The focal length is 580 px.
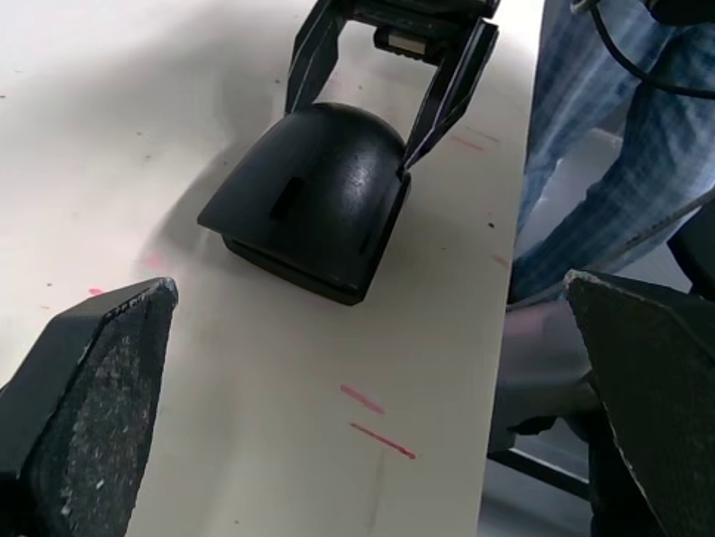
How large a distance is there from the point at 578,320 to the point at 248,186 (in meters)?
0.14

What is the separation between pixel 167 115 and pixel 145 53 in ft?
0.19

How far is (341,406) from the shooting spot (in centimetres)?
18.9

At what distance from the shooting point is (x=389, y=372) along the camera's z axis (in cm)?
20.5

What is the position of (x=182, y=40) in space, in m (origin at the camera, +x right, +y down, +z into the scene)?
(-0.100, -0.130, 0.317)

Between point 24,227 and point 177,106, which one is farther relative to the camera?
point 177,106

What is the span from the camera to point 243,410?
0.18 m

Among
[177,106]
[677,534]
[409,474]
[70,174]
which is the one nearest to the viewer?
[677,534]

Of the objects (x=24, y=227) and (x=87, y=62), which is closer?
(x=24, y=227)

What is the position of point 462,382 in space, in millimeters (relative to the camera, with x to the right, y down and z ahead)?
(37, 41, 212)

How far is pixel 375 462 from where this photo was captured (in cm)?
18.0

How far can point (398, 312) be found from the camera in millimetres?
226

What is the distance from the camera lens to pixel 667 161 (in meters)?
0.88

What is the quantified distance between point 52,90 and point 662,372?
0.27 metres

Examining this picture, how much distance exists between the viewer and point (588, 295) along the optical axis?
0.331 ft

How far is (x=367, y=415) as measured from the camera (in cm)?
19.0

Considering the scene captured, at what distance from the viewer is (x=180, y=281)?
0.20 m

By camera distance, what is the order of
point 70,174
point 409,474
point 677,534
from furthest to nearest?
point 70,174, point 409,474, point 677,534

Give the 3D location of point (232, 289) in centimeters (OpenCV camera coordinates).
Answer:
(-4.5, 0.8, 20.7)

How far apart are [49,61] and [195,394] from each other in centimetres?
19.5

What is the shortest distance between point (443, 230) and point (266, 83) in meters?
0.13

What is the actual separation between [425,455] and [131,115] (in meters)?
0.19

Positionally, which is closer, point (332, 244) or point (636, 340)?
point (636, 340)
